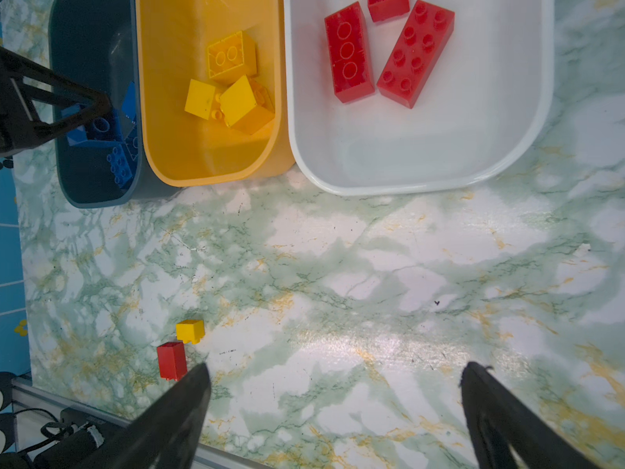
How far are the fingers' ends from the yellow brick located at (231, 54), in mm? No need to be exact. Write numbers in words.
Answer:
Two hundred ninety-eight millimetres
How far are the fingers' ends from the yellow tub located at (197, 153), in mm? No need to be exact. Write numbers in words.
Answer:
Two hundred ninety-seven millimetres
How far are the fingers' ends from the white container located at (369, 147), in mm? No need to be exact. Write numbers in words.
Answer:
One hundred ninety-one millimetres
